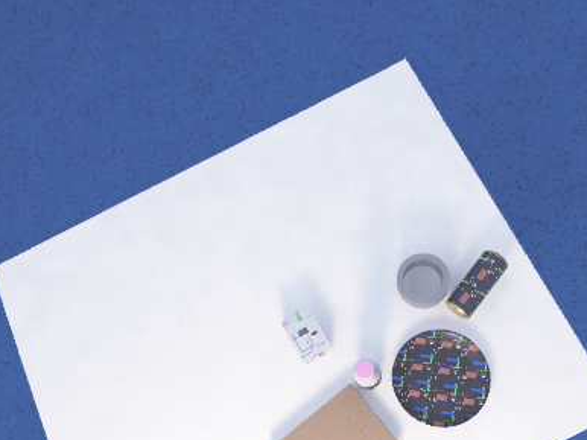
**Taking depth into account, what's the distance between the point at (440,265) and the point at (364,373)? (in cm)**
~27.7 centimetres

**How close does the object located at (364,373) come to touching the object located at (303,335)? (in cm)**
~6.3 centimetres

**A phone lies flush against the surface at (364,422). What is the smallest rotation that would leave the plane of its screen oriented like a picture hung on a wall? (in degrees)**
~90 degrees

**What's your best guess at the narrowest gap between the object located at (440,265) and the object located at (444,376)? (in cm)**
~4.5 centimetres

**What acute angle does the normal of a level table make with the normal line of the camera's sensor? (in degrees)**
~21 degrees

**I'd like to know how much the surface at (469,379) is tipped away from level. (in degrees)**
~2 degrees

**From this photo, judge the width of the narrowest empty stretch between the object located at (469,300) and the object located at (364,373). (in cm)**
~17.8 centimetres

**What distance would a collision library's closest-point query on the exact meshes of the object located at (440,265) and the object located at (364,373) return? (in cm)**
~13.8 centimetres

